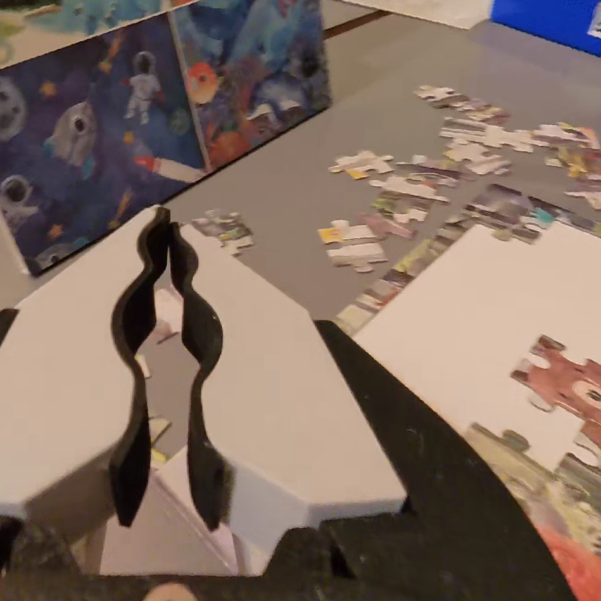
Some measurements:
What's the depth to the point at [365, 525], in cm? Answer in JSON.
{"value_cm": 6.8}

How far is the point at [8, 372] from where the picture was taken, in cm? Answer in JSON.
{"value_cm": 7.5}

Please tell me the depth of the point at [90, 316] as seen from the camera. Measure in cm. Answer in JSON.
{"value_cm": 8.8}

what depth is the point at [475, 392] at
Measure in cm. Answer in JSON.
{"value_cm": 25.7}

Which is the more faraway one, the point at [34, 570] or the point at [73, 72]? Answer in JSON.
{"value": "point at [73, 72]"}

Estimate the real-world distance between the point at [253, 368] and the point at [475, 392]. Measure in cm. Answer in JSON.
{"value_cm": 19.2}

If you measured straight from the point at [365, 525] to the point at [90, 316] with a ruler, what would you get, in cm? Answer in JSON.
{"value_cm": 5.6}

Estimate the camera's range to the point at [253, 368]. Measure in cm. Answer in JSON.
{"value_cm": 8.6}

